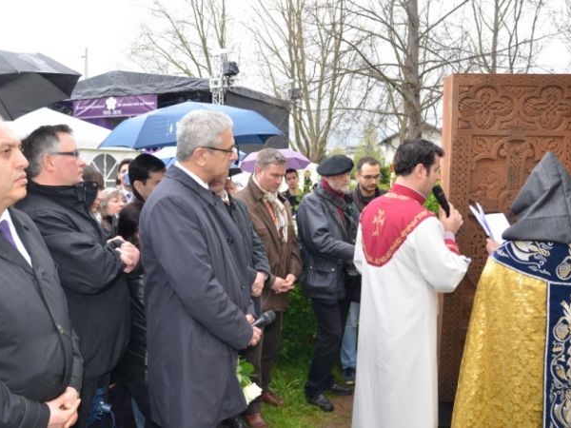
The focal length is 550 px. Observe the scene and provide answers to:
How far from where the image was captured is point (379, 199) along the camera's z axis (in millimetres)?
3452

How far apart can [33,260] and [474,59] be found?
9041 millimetres

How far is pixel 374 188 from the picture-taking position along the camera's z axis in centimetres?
534

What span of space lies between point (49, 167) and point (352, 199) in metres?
2.79

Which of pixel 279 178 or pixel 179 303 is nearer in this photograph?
pixel 179 303

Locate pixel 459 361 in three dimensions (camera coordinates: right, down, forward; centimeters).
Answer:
(129, 110, 410)

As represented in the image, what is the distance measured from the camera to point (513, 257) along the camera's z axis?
3.09 m

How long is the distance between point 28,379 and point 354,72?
8.54 metres

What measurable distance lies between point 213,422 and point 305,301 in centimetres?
277

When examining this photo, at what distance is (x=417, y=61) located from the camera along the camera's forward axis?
9.25 m

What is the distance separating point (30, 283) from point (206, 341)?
2.89ft

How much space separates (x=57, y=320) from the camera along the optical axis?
2.03 metres

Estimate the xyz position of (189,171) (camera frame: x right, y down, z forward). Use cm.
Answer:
(-47, -21, 272)

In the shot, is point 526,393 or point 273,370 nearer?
point 526,393

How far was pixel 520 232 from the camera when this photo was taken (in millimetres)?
2987

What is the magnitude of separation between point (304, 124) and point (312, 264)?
2166 centimetres

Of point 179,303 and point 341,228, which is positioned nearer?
point 179,303

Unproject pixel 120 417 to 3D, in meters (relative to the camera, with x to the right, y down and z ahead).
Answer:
(-1.06, 1.30, 3.53)

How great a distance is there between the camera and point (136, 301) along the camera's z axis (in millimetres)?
3115

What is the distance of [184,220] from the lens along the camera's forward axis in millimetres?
2523

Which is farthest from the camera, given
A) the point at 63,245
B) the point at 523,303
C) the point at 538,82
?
the point at 538,82

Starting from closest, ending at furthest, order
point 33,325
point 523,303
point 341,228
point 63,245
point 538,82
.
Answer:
1. point 33,325
2. point 63,245
3. point 523,303
4. point 538,82
5. point 341,228

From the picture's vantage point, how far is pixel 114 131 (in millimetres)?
5561
